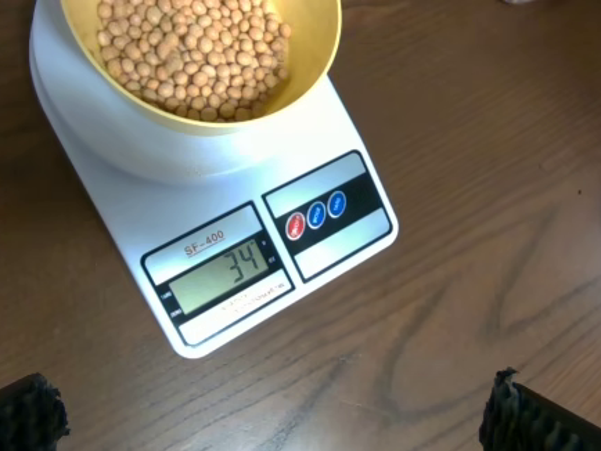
Which side of the fingers is the scale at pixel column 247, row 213 on, and how far over (millimeters)?
16 millimetres to the left

Which side of the fingers is the bowl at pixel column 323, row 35 on, and how far over?
A. 22 millimetres to the left
B. 22 millimetres to the right
B

What distance is the scale from the camera at?
A. 498 millimetres
B. 245 millimetres
C. 121 millimetres
B

